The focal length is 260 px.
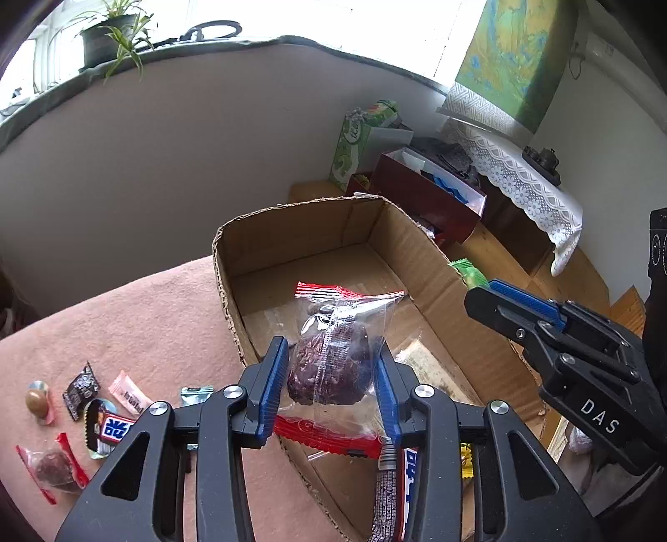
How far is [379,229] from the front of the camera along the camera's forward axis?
0.258 meters

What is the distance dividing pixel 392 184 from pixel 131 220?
27.83 inches

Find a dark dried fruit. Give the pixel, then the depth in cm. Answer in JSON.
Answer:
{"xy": [334, 359], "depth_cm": 9.3}

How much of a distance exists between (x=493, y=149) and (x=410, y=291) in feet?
2.977

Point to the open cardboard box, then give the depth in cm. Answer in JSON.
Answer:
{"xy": [292, 234], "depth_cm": 22.0}

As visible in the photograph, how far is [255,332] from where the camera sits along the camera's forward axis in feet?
0.627

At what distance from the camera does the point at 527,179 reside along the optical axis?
2.232ft

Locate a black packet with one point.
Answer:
(81, 390)

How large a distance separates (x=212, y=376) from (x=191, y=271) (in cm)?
10.2

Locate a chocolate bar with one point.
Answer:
[113, 430]

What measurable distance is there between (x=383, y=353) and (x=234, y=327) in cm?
7.9

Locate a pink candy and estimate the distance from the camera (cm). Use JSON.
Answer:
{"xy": [127, 392], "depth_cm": 13.4}

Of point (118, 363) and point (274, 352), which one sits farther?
point (118, 363)

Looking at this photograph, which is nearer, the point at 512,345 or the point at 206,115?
the point at 512,345

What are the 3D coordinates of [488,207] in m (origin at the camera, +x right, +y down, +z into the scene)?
(0.809, -0.354, 1.089)

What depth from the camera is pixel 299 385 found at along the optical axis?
0.094 meters

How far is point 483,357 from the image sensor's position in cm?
18.3

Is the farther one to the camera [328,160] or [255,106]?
[328,160]

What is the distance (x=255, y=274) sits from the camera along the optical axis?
8.85 inches

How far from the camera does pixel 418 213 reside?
0.654 meters

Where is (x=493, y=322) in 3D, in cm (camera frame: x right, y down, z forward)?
(8.4, 2.3, 11.0)

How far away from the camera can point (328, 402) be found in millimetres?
95
